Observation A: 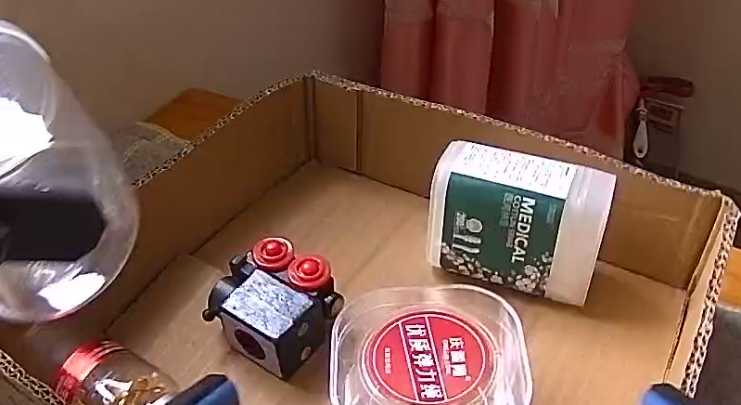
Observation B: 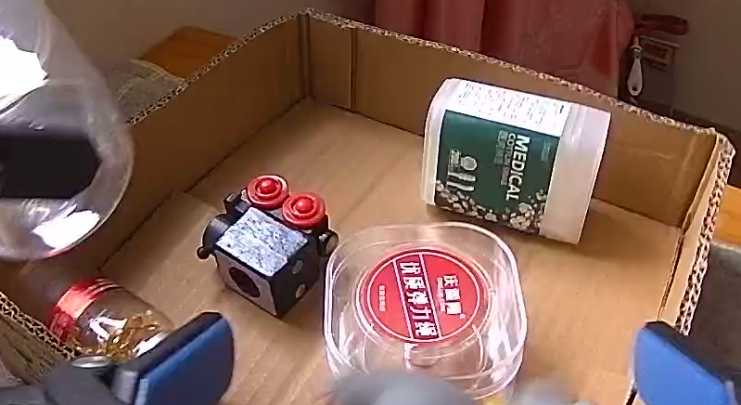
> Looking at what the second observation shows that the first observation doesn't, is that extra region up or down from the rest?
down
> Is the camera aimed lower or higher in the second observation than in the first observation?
lower
